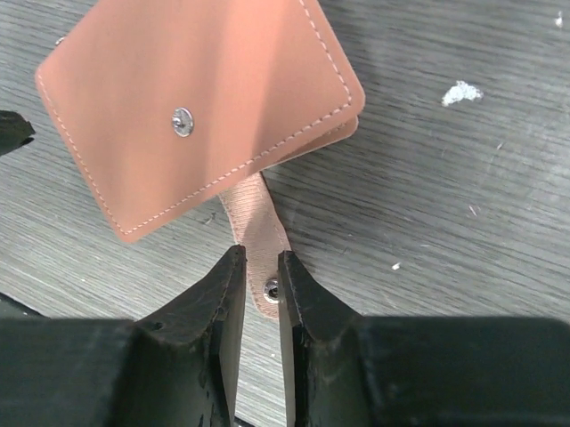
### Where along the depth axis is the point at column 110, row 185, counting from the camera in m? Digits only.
0.14

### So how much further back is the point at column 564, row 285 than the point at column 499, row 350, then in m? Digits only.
0.09

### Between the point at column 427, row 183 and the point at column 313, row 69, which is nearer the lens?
point at column 313, row 69

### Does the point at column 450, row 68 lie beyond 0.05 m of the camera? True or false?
true

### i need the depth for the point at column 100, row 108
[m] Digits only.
0.13

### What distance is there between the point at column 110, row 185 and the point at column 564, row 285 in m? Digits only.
0.16

